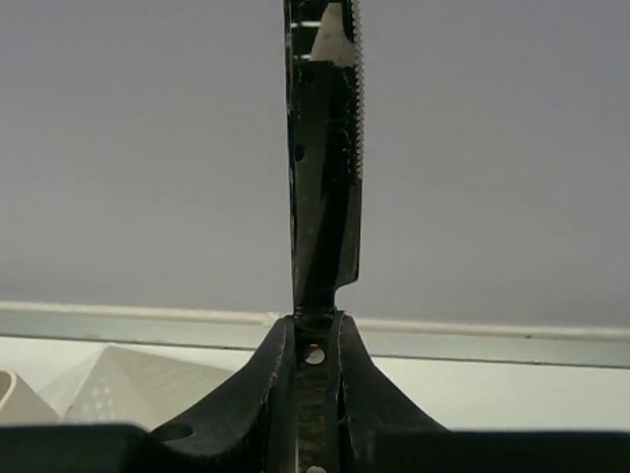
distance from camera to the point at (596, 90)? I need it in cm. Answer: 26.2 cm
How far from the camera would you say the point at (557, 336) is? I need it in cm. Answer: 39.2 cm
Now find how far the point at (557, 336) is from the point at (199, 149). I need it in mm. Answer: 289 mm
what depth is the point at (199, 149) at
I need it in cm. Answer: 31.6 cm
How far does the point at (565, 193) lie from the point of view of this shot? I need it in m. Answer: 0.306 m
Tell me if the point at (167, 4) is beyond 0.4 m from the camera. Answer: nope
